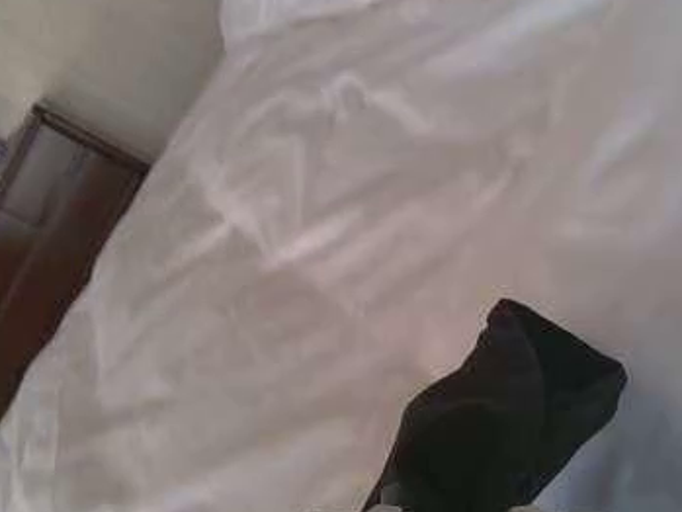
depth from camera for the spot at pixel 274,503
No need to be exact.
=> 0.5 metres
From where this photo was taken, how far away is the spot at pixel 169,176?
A. 1.3 metres
B. 0.8 metres
C. 2.3 metres
D. 0.5 metres
=> A
Give me the range from the camera to the spot at pixel 14,42.
A. 2.2 metres
B. 3.2 metres
=> B
